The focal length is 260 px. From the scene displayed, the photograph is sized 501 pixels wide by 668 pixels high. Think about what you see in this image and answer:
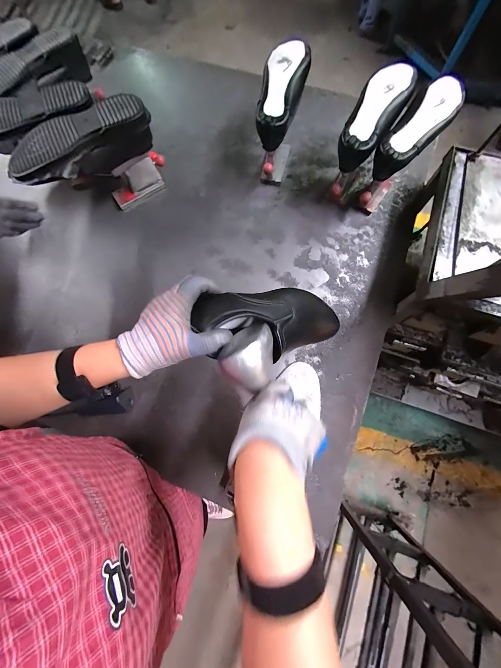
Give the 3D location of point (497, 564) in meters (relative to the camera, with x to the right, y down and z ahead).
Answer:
(1.049, 0.981, 1.096)

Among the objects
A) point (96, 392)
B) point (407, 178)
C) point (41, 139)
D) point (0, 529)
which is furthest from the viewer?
point (407, 178)

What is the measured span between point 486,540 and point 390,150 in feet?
5.278

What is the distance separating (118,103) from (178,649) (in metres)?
1.885

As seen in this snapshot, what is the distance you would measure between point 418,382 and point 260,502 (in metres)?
1.155

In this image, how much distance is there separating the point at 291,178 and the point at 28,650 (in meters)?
0.880

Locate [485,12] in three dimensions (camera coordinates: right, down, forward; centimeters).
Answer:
(128.8, -176.5, 141.6)

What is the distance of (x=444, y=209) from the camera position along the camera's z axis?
1.906 ft

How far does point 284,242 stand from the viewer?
0.674 m

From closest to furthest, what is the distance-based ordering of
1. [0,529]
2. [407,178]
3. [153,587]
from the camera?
[0,529] → [153,587] → [407,178]

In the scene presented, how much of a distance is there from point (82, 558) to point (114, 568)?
0.141 ft

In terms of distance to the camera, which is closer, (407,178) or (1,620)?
(1,620)

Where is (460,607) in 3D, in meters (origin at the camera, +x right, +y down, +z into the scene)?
(0.479, 0.622, 0.587)

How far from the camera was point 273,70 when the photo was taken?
59.8cm

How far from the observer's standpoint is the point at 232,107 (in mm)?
997

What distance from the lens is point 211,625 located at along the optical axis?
1.100m

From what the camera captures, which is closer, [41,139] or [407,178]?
[41,139]

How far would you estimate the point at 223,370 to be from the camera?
12.26 inches

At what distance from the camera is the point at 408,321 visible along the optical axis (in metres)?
0.706

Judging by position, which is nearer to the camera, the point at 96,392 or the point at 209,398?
the point at 96,392

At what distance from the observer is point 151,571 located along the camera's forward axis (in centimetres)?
27.0

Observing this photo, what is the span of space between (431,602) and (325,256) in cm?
86.2

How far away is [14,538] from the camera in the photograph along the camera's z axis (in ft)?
0.530
